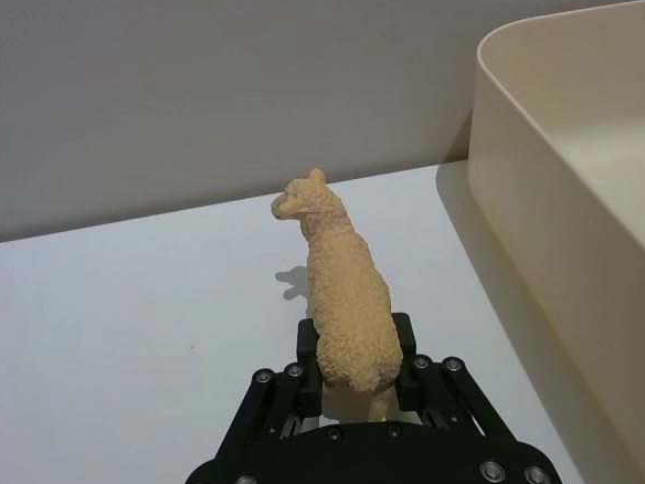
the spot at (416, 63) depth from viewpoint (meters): 0.233
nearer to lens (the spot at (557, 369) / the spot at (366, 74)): spot at (557, 369)
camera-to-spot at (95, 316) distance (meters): 0.196
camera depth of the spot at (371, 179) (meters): 0.262
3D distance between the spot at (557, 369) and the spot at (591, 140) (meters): 0.154
